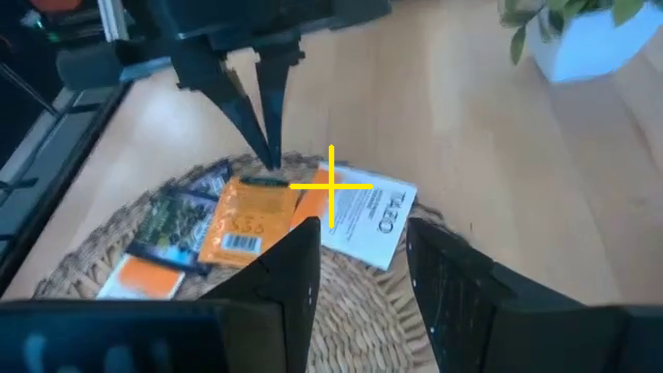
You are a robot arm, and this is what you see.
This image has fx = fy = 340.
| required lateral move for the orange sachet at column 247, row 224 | Left |
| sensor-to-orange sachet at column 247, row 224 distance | 0.261 meters |
